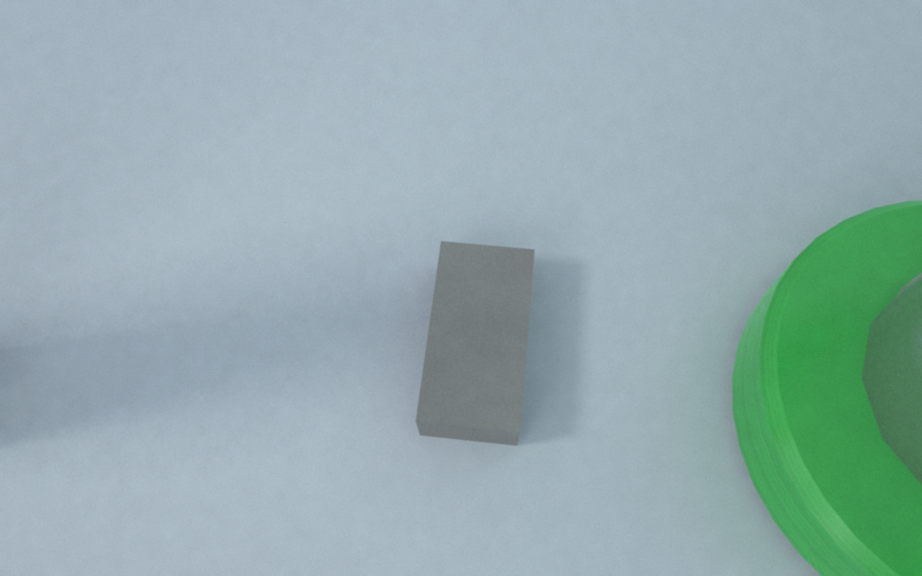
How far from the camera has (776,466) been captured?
221 millimetres

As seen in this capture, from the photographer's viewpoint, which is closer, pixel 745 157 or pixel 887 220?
pixel 887 220

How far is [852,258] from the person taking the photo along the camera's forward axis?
24.0cm

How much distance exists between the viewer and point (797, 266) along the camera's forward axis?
241mm

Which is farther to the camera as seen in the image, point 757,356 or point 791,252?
point 791,252

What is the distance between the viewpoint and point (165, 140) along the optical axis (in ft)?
1.012

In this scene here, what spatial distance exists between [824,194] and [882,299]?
71 mm

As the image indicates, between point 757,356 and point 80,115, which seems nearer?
point 757,356

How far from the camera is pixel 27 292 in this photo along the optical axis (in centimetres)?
28.0

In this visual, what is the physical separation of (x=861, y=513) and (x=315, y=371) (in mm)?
178

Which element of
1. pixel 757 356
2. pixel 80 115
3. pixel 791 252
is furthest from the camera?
pixel 80 115

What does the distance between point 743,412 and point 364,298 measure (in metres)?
0.139

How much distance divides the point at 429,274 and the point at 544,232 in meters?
0.048

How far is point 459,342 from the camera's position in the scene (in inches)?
9.73

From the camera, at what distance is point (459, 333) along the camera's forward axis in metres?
0.249

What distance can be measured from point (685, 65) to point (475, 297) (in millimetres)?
152

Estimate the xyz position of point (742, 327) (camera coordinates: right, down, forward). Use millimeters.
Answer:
(103, 15, 268)

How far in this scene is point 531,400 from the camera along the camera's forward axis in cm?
25.8

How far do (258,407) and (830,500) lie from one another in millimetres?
184

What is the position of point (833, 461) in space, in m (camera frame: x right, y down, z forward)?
(0.108, 0.050, 0.213)

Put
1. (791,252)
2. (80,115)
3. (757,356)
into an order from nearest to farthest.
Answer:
(757,356)
(791,252)
(80,115)

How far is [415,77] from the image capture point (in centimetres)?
32.0

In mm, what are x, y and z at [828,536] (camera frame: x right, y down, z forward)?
(105, 71, 209)
